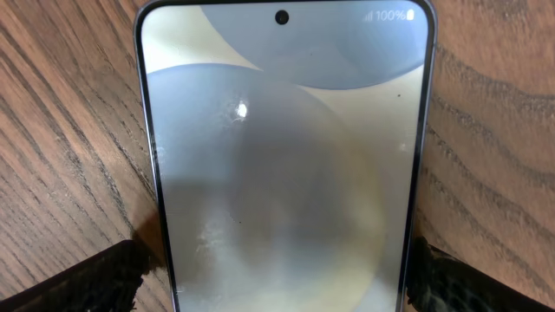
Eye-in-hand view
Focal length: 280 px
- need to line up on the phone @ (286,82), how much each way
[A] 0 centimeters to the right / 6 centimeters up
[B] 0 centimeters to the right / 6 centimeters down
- [A]
